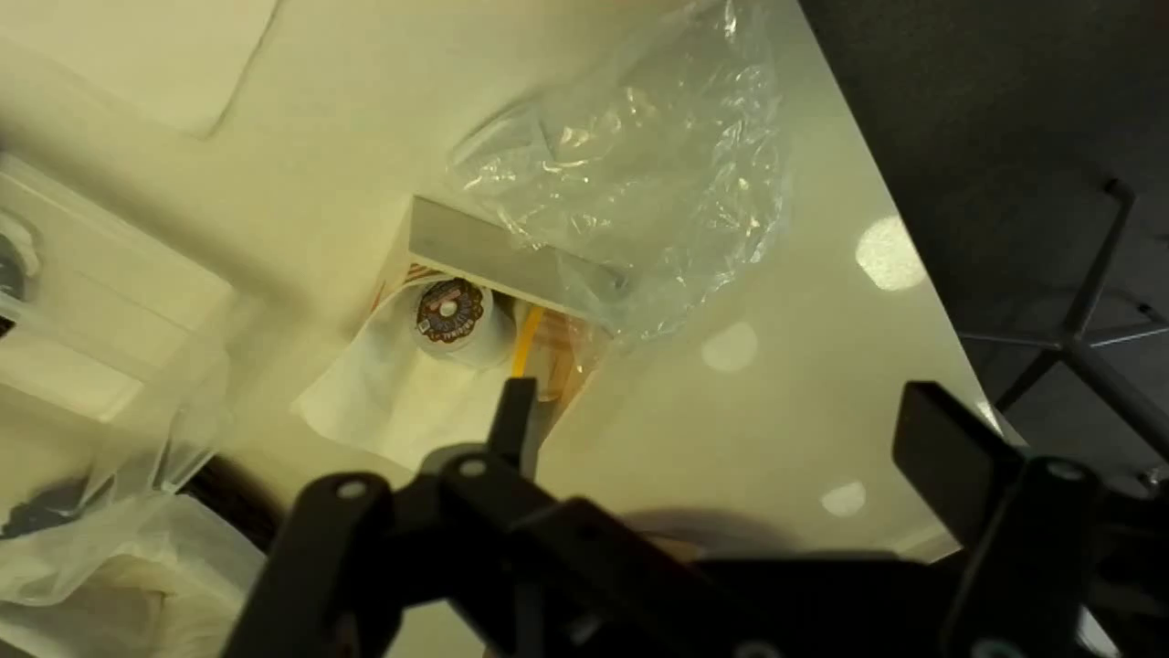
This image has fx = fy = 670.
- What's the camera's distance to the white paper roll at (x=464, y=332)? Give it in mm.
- ~353 mm
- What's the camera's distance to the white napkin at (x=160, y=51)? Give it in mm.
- ~318 mm
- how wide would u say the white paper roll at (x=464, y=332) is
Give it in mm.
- ~55 mm
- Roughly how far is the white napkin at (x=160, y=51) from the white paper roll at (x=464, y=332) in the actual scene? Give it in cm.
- ~19.5 cm
